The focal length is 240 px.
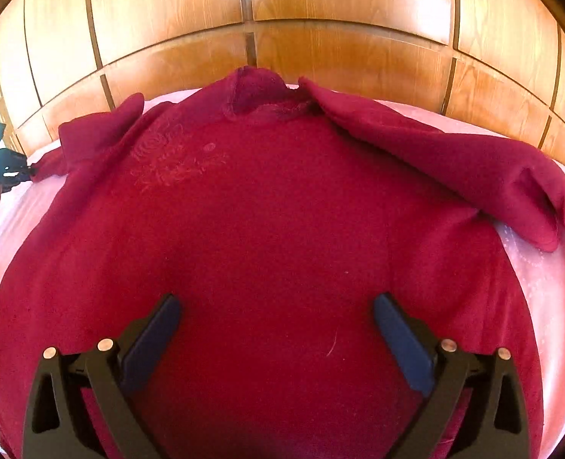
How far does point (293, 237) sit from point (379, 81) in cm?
42.4

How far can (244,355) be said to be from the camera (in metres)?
0.100

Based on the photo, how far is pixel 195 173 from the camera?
173 mm

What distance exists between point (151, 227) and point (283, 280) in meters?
0.098

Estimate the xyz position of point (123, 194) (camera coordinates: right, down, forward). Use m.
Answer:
(-0.138, -0.031, 0.170)

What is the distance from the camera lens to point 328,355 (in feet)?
0.325

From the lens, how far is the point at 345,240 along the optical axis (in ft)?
0.444

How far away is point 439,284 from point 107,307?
202mm

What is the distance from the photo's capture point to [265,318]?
0.369ft

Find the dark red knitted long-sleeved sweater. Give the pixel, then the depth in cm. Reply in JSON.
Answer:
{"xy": [276, 243], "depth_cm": 13.6}

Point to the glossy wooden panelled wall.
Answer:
[333, 22]

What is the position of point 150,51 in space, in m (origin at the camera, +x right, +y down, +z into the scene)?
(-0.279, -0.385, 0.335)

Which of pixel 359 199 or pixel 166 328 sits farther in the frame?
pixel 359 199

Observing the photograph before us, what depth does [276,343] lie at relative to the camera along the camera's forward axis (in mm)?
104

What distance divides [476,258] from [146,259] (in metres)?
0.216

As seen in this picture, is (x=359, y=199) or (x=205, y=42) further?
(x=205, y=42)

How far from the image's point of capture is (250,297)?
0.119 metres

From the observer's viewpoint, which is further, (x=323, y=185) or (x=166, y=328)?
(x=323, y=185)

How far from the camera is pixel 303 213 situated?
14.7cm
